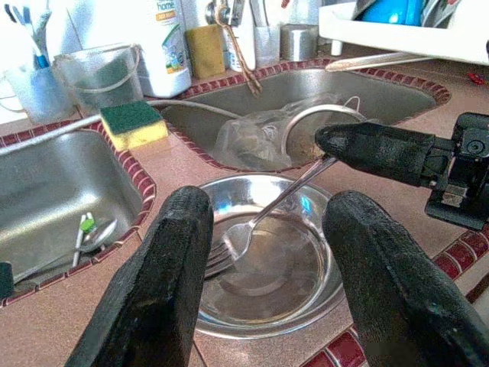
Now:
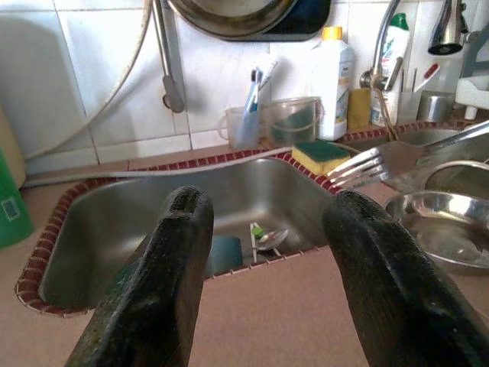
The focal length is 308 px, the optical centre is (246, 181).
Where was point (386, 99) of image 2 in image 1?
[237, 37]
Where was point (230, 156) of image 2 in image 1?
[25, 134]
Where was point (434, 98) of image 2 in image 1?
[296, 32]
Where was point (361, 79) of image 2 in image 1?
[207, 12]
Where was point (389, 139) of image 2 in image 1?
[248, 87]
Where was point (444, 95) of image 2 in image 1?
[306, 28]
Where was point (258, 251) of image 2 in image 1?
[81, 254]
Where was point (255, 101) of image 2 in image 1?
[38, 53]
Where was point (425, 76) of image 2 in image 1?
[282, 6]
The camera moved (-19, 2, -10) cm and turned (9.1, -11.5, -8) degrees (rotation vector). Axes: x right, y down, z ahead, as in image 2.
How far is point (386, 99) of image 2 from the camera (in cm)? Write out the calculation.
Match in image 1: (237, 37)
Lens distortion: small
Without the rotation = (237, 37) rotated by (-9.1, 11.5, 8) degrees = (314, 95)
Shift in x = 314 - 386 = -72 px
Pixels from centre = 314 - 246 = 68 px
Depth = (focal length · move right - pixels from centre · move ahead) / shift = (308 · (-19) - 68 · (-10)) / (-72) = (-5852 - (-680)) / (-72) = -5172 / (-72) = 71.8 cm
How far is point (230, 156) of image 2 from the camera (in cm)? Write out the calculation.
Match in image 1: (25, 134)
Lens distortion: small
Without the rotation = (25, 134) rotated by (-9.1, 11.5, 8) degrees = (115, 163)
Shift in x = 115 - 230 = -115 px
Pixels from centre = 115 - 246 = -131 px
Depth = (focal length · move right - pixels from centre · move ahead) / shift = (308 · (-19) - (-131) · (-10)) / (-115) = (-5852 - 1310) / (-115) = -7162 / (-115) = 62.3 cm
